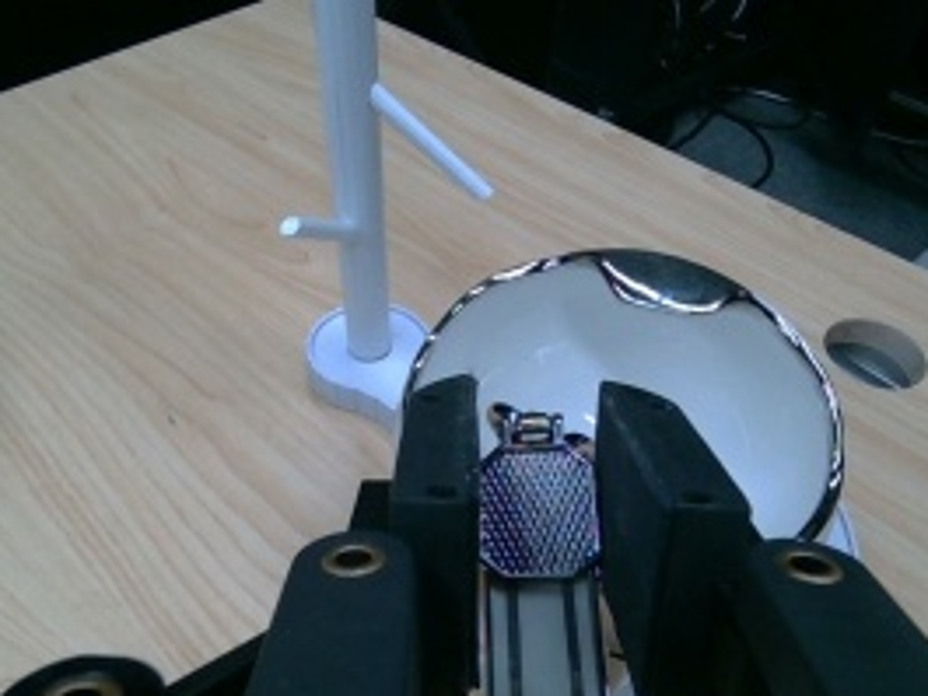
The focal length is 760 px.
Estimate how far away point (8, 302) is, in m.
0.39
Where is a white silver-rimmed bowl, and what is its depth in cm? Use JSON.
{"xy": [555, 341], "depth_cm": 27.6}
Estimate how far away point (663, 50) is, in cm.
164.9
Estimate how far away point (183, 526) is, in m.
0.30
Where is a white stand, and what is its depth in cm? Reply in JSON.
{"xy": [365, 341], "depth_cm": 34.0}
